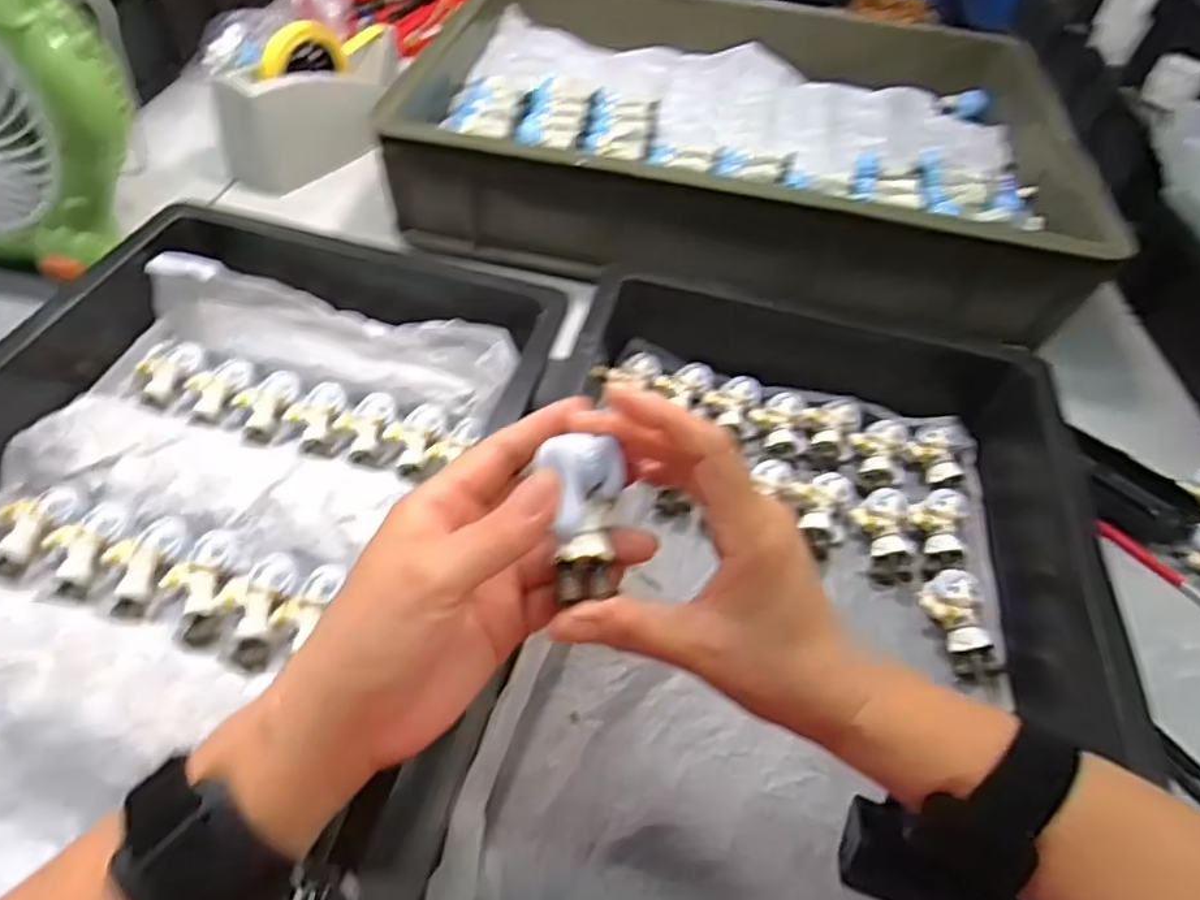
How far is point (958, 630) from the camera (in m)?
0.425
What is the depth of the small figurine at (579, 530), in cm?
27.3
